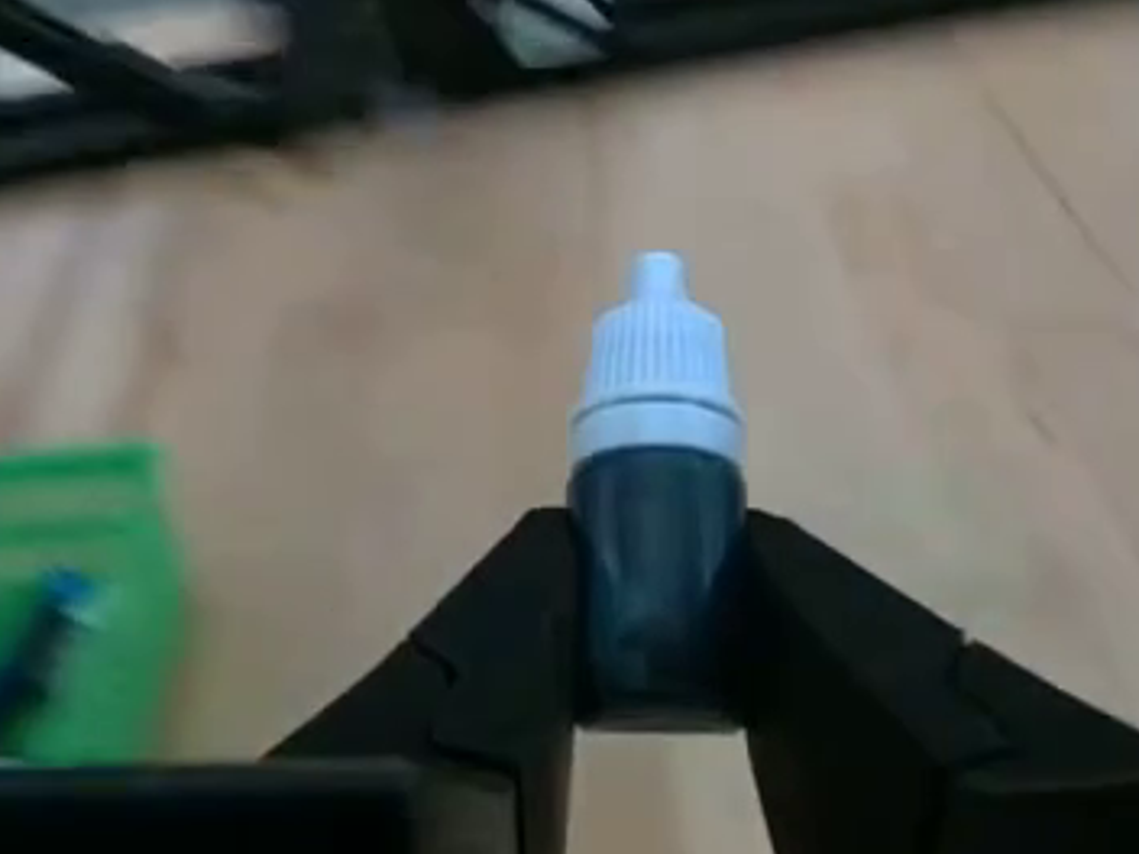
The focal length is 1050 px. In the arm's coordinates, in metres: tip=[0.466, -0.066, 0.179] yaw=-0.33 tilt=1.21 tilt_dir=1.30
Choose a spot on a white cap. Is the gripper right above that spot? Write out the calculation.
White cap: at (658, 399)
Where the gripper would land: (648, 549)
Error right in the image ≈ 0.002 m
Error up in the image ≈ 0.005 m
Image right, in the arm's axes = (cos(yaw), sin(yaw)) = (cos(-0.33), sin(-0.33)) = (0.946, -0.324)
Image up, in the arm's axes = (-sin(yaw), cos(yaw)) = (0.324, 0.946)
Move = error right × image right + error up × image up = 0.002 × (0.946, -0.324) + 0.005 × (0.324, 0.946) = (0.004, 0.004) m
New position = tip + move = (0.466, -0.066) + (0.004, 0.004) = (0.470, -0.062) m
Distance to move = √(0.004² + 0.004²) = 0.006 m
Lined up (within 0.02 m)? 0.006 < 0.02, so yes
